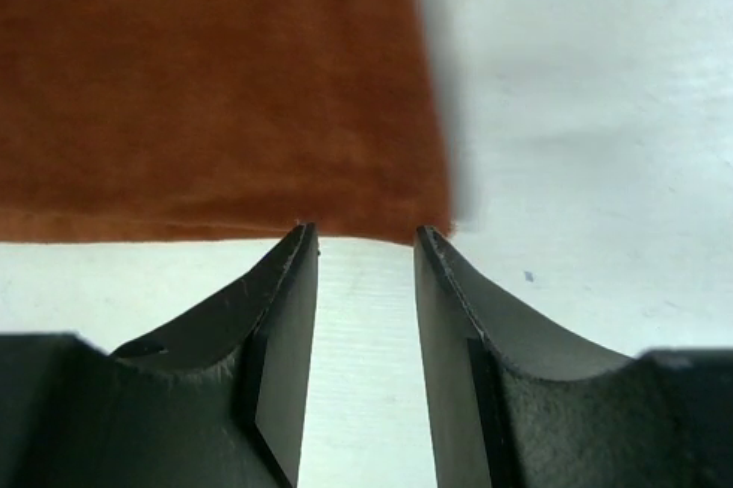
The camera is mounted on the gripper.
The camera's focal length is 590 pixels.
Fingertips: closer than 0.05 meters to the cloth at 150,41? No.
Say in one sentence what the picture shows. The picture shows a gripper's two dark fingers close to the edge of a brown cloth on a white surface.
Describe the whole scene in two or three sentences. A reddish-brown piece of fabric lies on a white surface, filling the upper left of the view. Two dark gripper fingers reach in from the bottom, with their tips near the fabric's lower edge. A small dark speck is visible on the white surface to the right.
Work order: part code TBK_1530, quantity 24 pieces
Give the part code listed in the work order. TBK_1530
